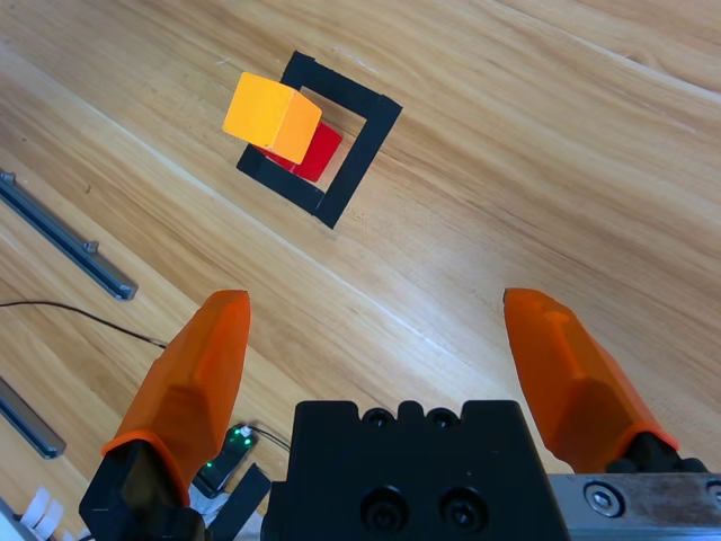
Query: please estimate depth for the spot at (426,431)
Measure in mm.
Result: about 77 mm
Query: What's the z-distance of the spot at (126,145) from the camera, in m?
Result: about 0.403 m
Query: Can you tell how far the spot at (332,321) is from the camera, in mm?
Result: about 340 mm
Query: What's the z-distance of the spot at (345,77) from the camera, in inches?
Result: about 13.0 in
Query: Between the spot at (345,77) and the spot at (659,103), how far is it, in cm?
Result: about 20.8 cm
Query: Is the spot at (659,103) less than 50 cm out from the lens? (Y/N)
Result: Y
